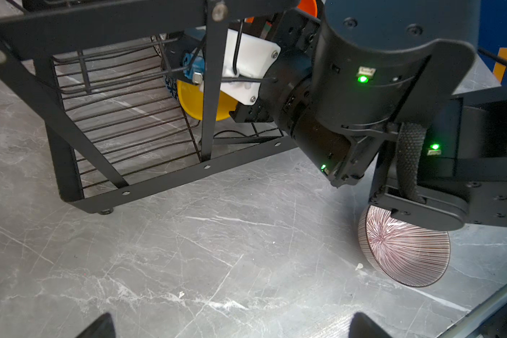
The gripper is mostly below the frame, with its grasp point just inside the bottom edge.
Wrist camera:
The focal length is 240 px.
The dish rack at (130,149), left or right of the fingertips, and how much?
Answer:
The off-center distance of the dish rack at (130,149) from the gripper centerline is 0.147 m to the left.
What is the depth gap between the gripper fingertips and the dish rack at (130,149), along the approach direction only?
Answer:
Depth-wise, along the approach, the dish rack at (130,149) lies in front of the fingers by 0.264 m.
